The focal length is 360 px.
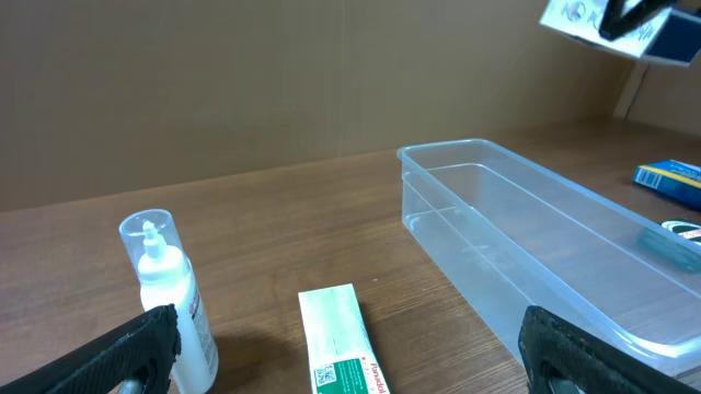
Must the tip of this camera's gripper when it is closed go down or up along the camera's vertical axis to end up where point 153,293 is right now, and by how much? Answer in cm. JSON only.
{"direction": "down", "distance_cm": 2.5}

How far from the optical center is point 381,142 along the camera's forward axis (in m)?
0.690

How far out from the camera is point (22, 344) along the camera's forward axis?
30.2 cm

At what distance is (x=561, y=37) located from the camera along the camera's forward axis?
29.24 inches

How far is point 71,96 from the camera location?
46.3 centimetres

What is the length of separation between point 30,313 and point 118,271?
7.7cm

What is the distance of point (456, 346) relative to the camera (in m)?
0.299

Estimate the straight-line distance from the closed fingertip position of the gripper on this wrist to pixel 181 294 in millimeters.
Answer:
166

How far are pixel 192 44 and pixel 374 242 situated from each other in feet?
1.210

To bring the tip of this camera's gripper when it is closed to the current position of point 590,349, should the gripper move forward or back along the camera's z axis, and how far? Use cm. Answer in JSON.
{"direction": "back", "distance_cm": 2.6}

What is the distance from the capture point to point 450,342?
30.3 cm

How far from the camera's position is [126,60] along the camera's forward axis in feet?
1.536

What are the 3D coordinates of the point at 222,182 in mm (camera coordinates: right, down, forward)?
(-210, -26, 578)

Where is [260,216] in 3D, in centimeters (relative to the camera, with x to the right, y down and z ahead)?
(-12.5, 2.5, 48.5)

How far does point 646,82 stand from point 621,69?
0.071m

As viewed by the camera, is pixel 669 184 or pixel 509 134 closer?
pixel 669 184

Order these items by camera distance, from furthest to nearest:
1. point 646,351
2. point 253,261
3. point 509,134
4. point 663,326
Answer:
point 509,134, point 253,261, point 663,326, point 646,351

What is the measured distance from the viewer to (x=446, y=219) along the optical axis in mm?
353

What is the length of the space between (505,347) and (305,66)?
474 millimetres

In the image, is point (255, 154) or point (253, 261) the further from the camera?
point (255, 154)

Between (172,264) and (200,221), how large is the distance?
27.2 cm

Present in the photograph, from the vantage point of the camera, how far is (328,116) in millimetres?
620

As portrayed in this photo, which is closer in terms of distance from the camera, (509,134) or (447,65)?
(447,65)

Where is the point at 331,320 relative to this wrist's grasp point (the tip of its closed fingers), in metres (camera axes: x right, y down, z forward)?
(-0.016, 0.065, 0.193)

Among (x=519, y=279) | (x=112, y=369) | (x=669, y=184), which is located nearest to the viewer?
(x=112, y=369)

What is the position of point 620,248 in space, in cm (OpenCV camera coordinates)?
(23.5, 4.5, 30.8)

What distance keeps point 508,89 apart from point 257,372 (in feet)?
2.382
